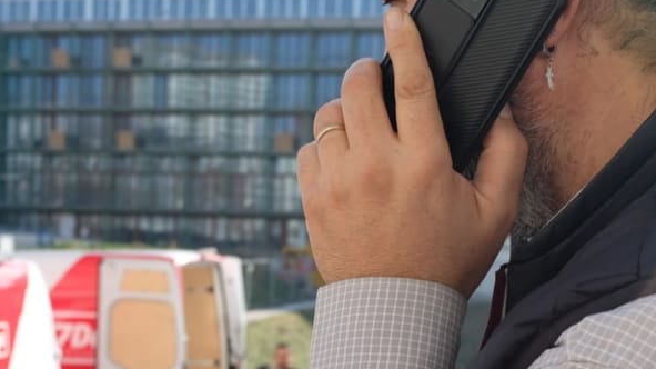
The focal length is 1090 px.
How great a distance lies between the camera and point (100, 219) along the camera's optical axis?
57.3 m

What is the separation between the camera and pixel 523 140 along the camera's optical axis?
1064 millimetres

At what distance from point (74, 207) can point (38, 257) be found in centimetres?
4730

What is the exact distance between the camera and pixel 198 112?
5532 centimetres

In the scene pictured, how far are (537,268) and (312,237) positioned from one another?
22cm

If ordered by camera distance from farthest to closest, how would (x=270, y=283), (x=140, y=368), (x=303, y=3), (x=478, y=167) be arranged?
(x=303, y=3) → (x=270, y=283) → (x=140, y=368) → (x=478, y=167)

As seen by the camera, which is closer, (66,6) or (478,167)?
(478,167)

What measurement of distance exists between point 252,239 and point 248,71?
8.47 meters

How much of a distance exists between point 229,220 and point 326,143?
55.1m

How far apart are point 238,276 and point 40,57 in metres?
47.3

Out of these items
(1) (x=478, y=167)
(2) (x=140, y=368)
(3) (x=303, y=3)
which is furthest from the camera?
(3) (x=303, y=3)

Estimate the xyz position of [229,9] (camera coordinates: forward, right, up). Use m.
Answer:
(54.67, -4.92, 8.70)

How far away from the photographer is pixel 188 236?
56.3 m

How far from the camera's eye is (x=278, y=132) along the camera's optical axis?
179 feet

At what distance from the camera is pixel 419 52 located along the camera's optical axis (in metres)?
1.05

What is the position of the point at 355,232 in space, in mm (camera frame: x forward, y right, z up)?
(1004, 26, -45)

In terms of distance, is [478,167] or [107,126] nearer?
[478,167]

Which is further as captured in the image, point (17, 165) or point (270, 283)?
point (17, 165)

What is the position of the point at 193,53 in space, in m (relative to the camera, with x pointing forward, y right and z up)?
(54.80, -6.72, 6.52)

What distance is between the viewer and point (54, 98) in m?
56.3

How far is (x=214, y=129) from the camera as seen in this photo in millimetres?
55292

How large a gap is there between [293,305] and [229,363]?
16.6m

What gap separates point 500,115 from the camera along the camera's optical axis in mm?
1059
